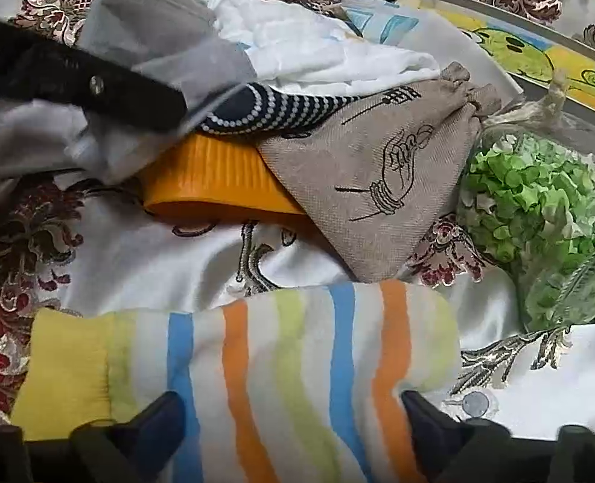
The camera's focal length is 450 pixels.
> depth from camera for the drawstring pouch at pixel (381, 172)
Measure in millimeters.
roughly 204 millimeters
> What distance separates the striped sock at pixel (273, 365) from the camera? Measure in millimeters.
roughly 122 millimeters
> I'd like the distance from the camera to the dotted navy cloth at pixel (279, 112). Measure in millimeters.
roughly 196 millimeters
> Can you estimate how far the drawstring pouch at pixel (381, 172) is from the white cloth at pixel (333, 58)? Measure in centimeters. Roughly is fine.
roughly 7 centimeters
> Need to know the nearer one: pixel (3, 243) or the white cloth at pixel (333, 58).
pixel (3, 243)
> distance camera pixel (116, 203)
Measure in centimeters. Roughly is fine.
roughly 20 centimeters
